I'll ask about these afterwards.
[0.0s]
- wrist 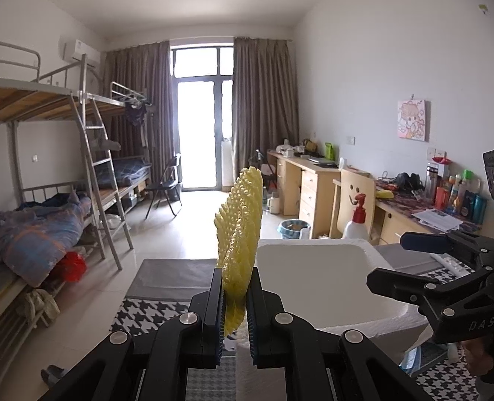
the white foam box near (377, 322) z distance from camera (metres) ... 0.15
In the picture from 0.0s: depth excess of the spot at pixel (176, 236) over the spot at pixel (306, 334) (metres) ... 2.24
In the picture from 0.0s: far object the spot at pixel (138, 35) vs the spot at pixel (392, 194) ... spot at pixel (138, 35)
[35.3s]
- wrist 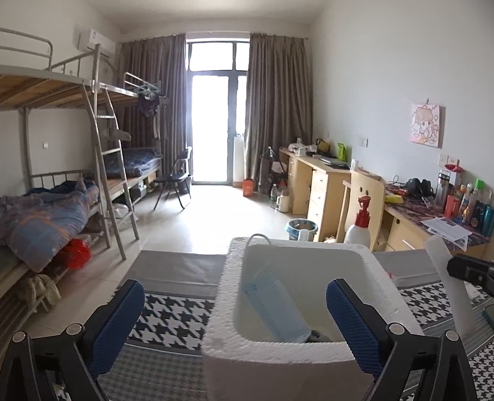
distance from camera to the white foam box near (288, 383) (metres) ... 0.12
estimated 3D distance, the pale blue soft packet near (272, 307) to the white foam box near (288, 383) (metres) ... 0.12
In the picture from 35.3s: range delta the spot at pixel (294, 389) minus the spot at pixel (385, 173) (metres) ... -1.65
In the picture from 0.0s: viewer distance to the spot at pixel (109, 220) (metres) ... 2.04
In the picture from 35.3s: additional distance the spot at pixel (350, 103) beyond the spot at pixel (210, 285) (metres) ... 1.90
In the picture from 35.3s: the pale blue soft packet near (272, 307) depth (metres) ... 0.24
